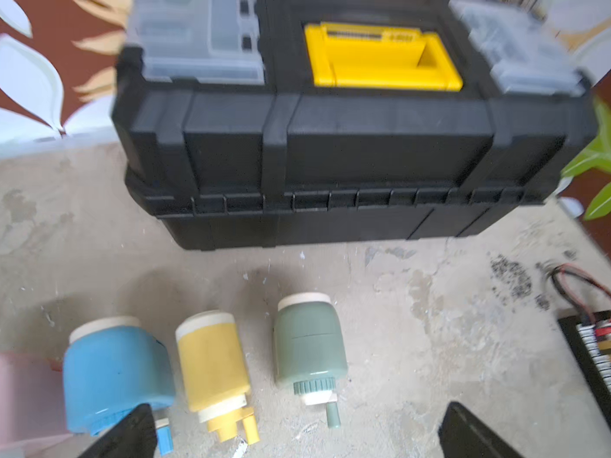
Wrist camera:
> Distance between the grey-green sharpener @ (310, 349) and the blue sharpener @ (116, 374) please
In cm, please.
~13.7 centimeters
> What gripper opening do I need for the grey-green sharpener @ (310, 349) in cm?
~5.8 centimeters
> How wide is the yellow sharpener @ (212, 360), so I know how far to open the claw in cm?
~4.6 centimeters
